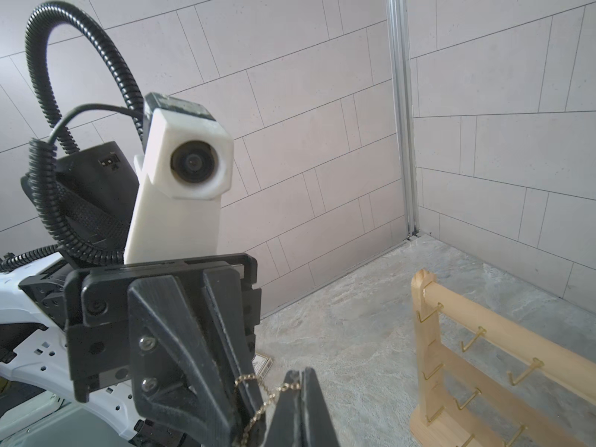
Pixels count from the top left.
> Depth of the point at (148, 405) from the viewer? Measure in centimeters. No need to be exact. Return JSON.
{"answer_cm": 11}
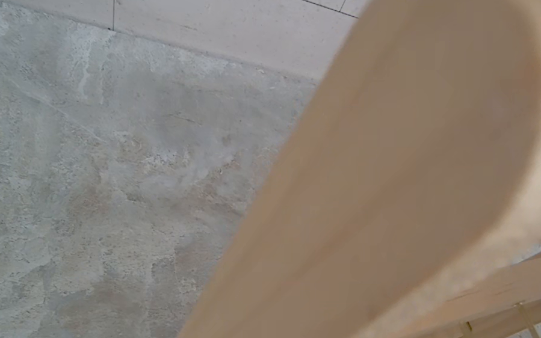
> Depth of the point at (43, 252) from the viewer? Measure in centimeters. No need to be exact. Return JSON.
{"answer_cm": 28}
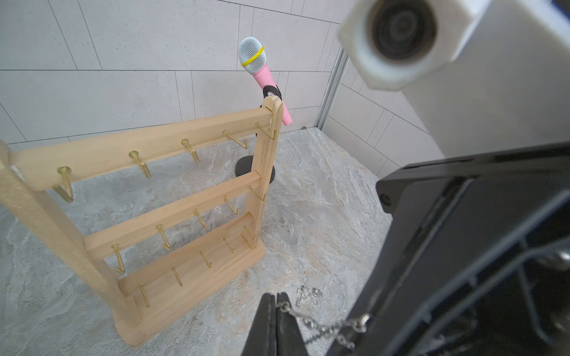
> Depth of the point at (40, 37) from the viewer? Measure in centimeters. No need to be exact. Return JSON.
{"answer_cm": 33}
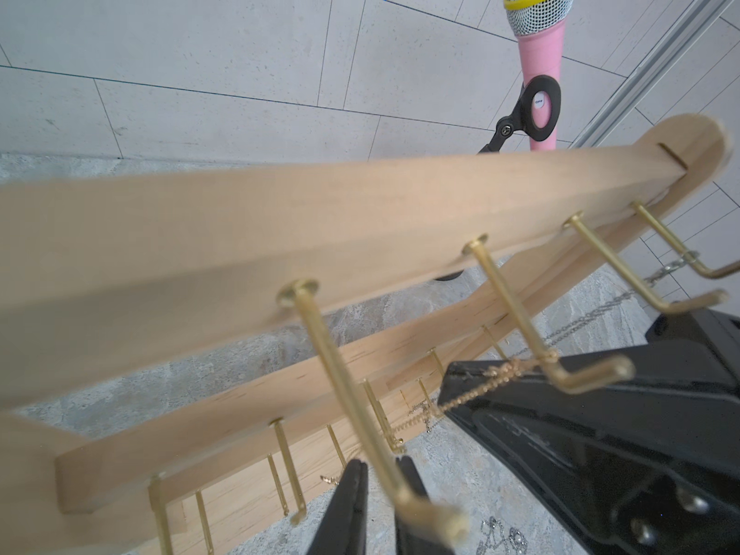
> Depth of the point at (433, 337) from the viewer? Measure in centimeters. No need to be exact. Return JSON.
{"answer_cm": 15}
